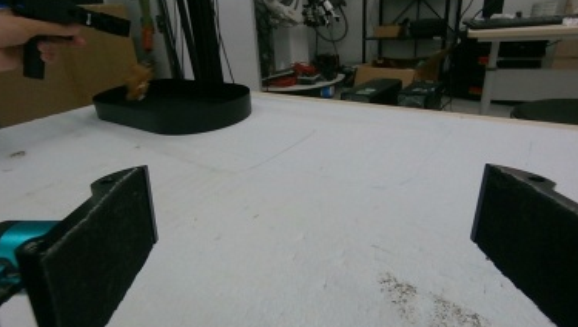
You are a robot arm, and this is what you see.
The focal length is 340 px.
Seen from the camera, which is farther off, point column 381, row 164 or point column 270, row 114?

Point column 270, row 114 is further away.

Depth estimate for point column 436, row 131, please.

It's roughly 0.360 metres from the lens.

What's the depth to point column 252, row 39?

Around 2.727 metres.

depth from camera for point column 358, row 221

It's 0.227 metres away.

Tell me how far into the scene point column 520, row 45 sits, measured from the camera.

Point column 520, row 45 sits about 2.224 metres away.

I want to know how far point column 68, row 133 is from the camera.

About 0.465 metres from the camera.

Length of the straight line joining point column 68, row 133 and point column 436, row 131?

About 0.483 metres, straight-line.

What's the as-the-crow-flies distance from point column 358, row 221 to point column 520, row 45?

About 2.602 metres.

